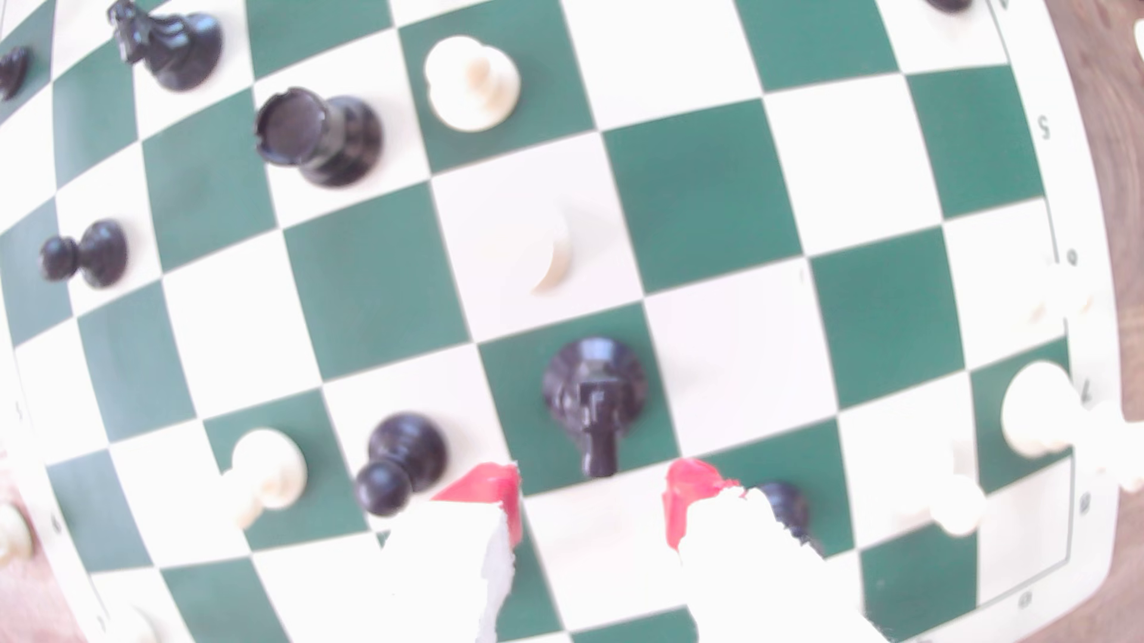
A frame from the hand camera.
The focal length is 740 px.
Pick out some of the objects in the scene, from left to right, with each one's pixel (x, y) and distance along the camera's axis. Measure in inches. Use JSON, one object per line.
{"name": "black chess piece", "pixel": [100, 253], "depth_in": 5.5}
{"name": "black chess piece", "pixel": [181, 52], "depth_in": 5.1}
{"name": "white chess piece", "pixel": [269, 470], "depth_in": 5.8}
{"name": "black chess piece", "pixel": [335, 141], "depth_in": 5.1}
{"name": "black chess piece", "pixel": [407, 452], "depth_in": 5.8}
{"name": "white chess piece", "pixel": [473, 86], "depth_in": 5.0}
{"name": "white chess piece", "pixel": [543, 260], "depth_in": 5.3}
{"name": "black chess piece", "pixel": [596, 387], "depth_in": 4.8}
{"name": "black chess piece", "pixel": [789, 505], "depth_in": 6.2}
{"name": "green white chessboard", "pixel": [818, 246], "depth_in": 6.1}
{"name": "white chess piece", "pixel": [930, 483], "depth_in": 6.0}
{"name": "white chess piece", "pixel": [1043, 413], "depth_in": 5.9}
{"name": "white chess piece", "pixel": [1064, 292], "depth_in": 5.2}

